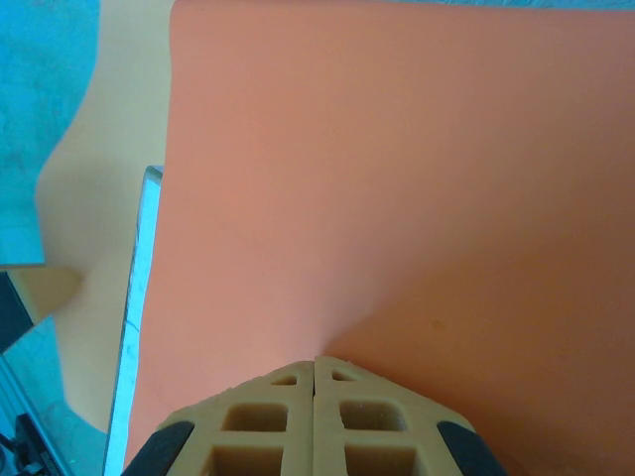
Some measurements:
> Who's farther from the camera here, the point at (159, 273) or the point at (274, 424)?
The point at (159, 273).
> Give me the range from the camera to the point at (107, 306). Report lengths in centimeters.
Approximately 31.8 cm.
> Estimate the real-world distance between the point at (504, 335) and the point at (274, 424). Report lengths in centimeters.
Approximately 4.6 cm.
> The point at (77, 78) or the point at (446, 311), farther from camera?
The point at (77, 78).
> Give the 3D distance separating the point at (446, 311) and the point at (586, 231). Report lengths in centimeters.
Approximately 2.7 cm.
